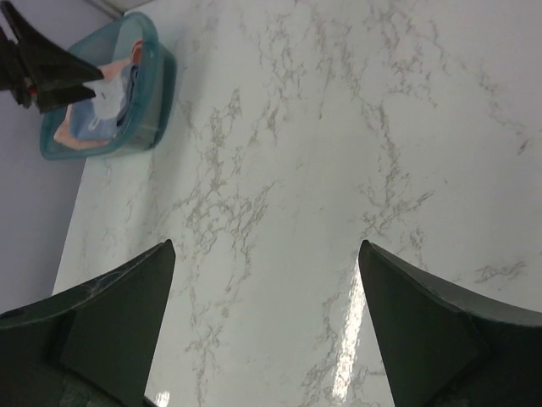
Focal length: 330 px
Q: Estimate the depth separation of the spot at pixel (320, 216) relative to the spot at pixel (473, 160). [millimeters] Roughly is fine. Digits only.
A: 81
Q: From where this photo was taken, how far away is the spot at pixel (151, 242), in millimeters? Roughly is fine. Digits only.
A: 553
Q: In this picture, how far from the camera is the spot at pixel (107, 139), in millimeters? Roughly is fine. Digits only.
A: 610
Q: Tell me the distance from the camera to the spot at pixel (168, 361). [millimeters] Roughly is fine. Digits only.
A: 479
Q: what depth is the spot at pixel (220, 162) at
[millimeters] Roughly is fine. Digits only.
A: 489
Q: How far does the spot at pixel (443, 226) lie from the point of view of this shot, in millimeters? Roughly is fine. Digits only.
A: 302
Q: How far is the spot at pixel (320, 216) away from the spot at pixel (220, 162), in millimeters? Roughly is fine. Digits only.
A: 187
